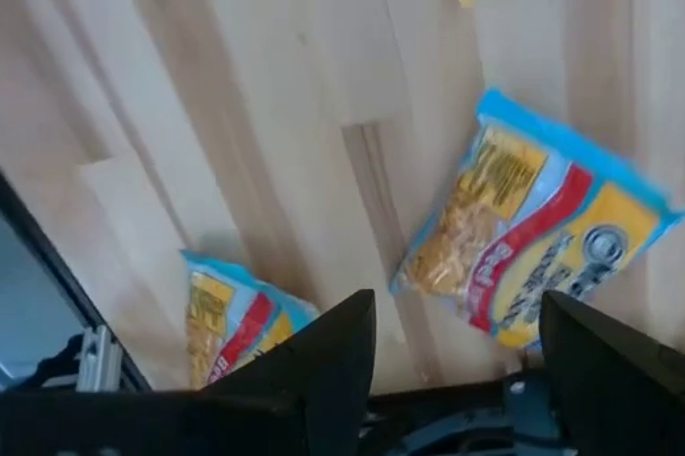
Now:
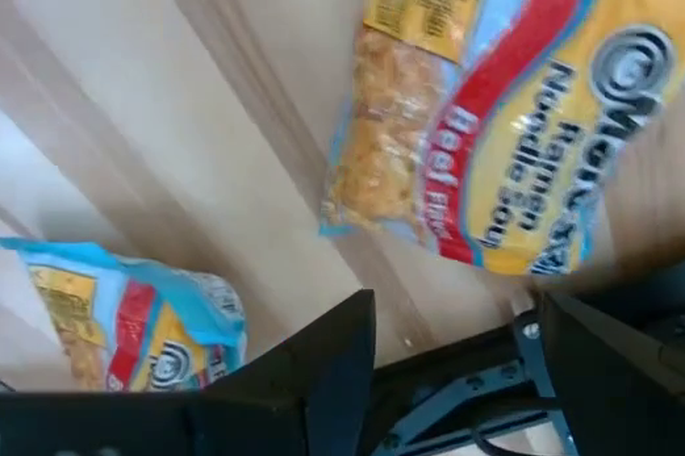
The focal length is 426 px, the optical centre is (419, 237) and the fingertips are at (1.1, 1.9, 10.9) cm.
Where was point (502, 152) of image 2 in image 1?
[523, 274]
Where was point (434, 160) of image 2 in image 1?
[481, 269]
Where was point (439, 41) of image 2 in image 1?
[499, 208]
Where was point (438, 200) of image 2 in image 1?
[478, 292]
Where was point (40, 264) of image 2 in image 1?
[199, 272]
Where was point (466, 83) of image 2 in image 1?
[510, 231]
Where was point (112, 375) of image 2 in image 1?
[222, 356]
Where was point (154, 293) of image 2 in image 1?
[275, 307]
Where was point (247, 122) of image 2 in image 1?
[362, 210]
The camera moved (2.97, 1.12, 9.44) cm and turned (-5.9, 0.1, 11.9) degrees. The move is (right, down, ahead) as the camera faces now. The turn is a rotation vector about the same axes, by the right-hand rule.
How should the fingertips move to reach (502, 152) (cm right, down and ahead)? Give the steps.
In image 1: (523, 274)
Lens distortion: small
Without the rotation = (523, 274) rotated by (5.9, -0.1, -11.9) degrees = (523, 208)
Parallax in y = 208 − 152 = 56 px
Pixels from centre = 208 − 237 = -29 px
Depth = (focal length × move down − pixels from centre × move ahead) / parallax = (426 × 1.12 − (-29) × 9.44) / 56 = (477.12 − (-273.76)) / 56 = 750.88 / 56 = 13.4 cm
Right of the camera = (x − centre x) × depth / focal length = (502 − 419) × 13.4 / 426 = 2.6 cm
Down from the camera = (y − centre y) × depth / focal length = (152 − 237) × 13.4 / 426 = -2.7 cm
From the fingertips = (right, down, depth) − fingertips = (2.6, -2.7, 13.4) − (1.1, 1.9, 10.9) = (1.5, -4.6, 2.5) cm
If I closed now, would that point be between the fingertips? no
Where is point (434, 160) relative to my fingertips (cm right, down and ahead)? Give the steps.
In image 1: (481, 269)
Lens distortion: small
Without the rotation = (481, 269) rotated by (5.9, -0.1, -11.9) degrees = (481, 212)
Parallax in y = 212 − 160 = 52 px
Pixels from centre = 212 − 237 = -25 px
Depth = (focal length × move down − pixels from centre × move ahead) / parallax = (426 × 1.12 − (-25) × 9.44) / 52 = (477.12 − (-236)) / 52 = 713.12 / 52 = 13.7 cm
Right of the camera = (x − centre x) × depth / focal length = (434 − 419) × 13.7 / 426 = 0.5 cm
Down from the camera = (y − centre y) × depth / focal length = (160 − 237) × 13.7 / 426 = -2.5 cm
From the fingertips = (right, down, depth) − fingertips = (0.5, -2.5, 13.7) − (1.1, 1.9, 10.9) = (-0.6, -4.4, 2.8) cm
If I closed now, would that point be between the fingertips? no
